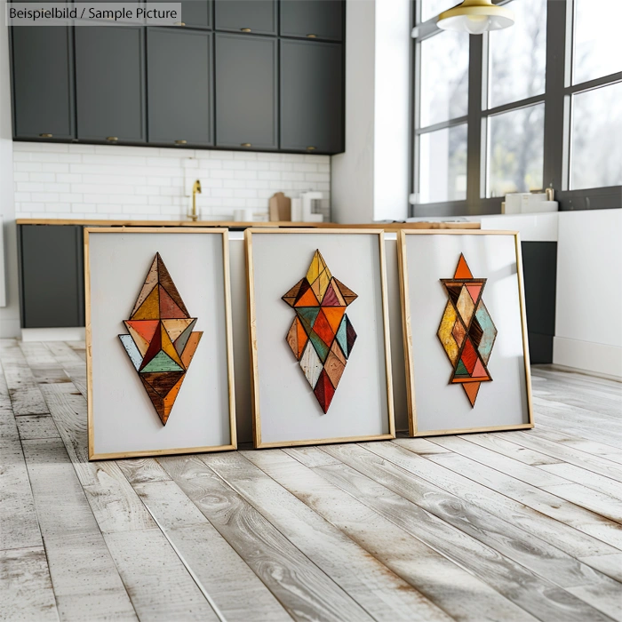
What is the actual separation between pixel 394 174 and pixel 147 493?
466 centimetres

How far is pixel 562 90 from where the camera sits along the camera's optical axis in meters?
4.68

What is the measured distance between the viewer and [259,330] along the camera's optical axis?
274 cm

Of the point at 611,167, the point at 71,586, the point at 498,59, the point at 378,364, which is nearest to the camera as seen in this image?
the point at 71,586

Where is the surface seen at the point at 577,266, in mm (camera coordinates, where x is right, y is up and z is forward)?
(1527, 257, 4457)

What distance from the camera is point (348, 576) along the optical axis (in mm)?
1644

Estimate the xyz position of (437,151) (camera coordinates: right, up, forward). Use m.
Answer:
(1.01, 1.28, 6.23)

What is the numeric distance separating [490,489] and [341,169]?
4.94 metres

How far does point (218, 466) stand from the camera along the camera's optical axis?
249cm

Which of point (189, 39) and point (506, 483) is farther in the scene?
point (189, 39)

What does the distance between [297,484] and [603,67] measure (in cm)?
331

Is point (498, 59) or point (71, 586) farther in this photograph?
point (498, 59)

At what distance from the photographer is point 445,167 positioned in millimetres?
6129

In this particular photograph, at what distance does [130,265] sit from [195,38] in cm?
417

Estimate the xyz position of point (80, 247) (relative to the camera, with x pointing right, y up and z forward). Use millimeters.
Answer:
(-1734, 478, 5844)

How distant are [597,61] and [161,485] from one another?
11.8 feet

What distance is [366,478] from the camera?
2365 millimetres

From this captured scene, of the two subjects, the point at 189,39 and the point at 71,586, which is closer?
the point at 71,586

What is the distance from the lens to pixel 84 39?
595cm

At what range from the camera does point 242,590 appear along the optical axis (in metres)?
1.57

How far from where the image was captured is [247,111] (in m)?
6.47

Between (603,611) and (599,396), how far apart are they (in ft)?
7.65

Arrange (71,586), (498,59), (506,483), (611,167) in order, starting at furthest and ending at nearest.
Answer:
(498,59)
(611,167)
(506,483)
(71,586)
